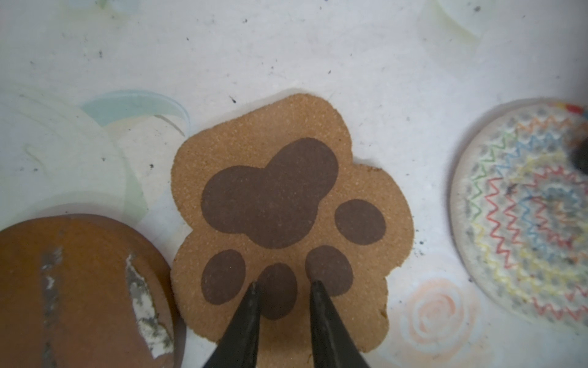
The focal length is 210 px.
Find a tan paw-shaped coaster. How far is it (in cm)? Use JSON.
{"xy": [292, 215], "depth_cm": 9.9}
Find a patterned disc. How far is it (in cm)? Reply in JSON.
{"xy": [519, 189], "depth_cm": 10.1}
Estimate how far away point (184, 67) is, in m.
0.11
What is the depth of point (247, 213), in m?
0.10
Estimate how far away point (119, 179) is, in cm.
10.6
